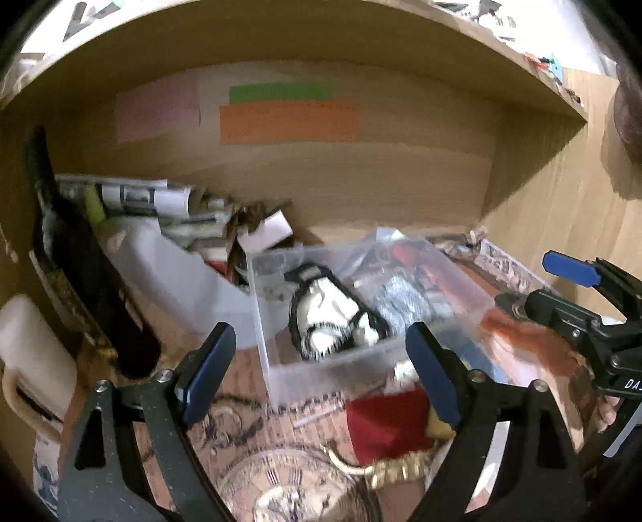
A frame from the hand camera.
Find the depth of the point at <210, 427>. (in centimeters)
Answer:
About 17.3 centimeters
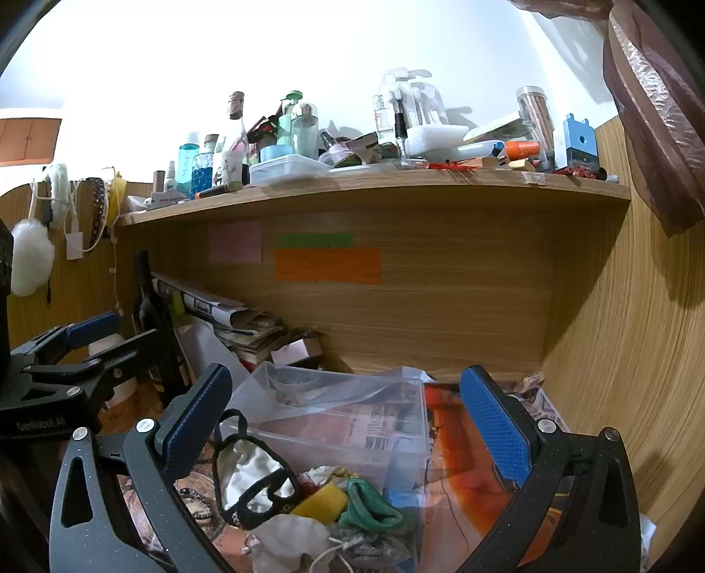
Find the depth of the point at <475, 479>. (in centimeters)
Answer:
About 24.9 centimeters
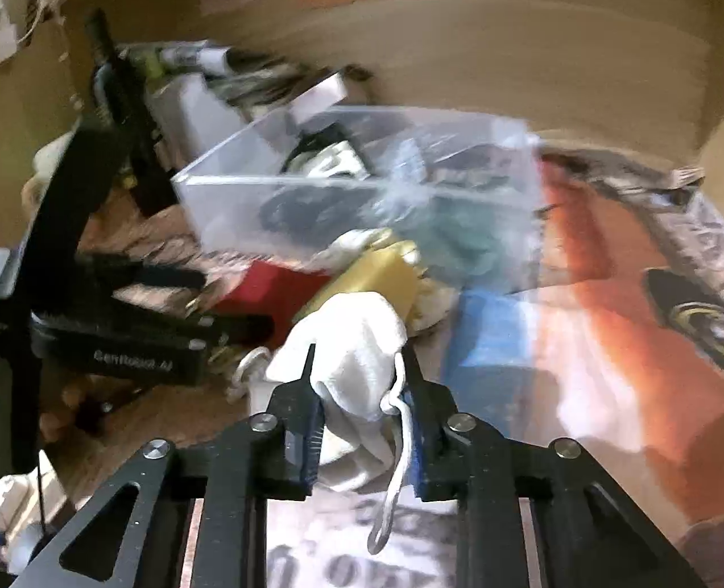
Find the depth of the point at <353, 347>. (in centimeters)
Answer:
About 11.6 centimeters
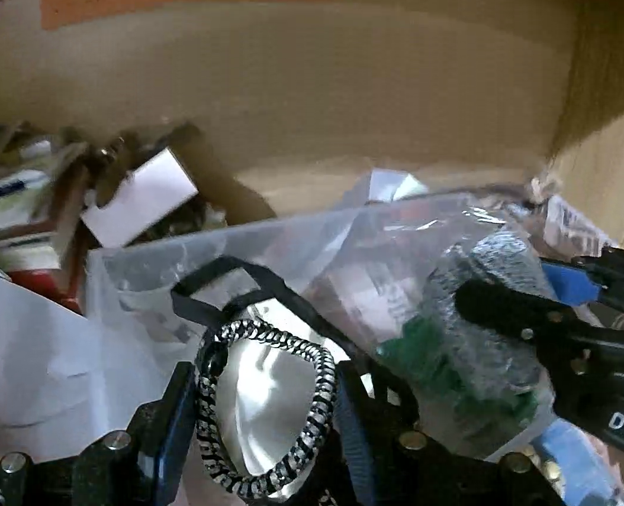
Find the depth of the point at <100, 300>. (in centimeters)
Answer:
About 13.7 centimeters
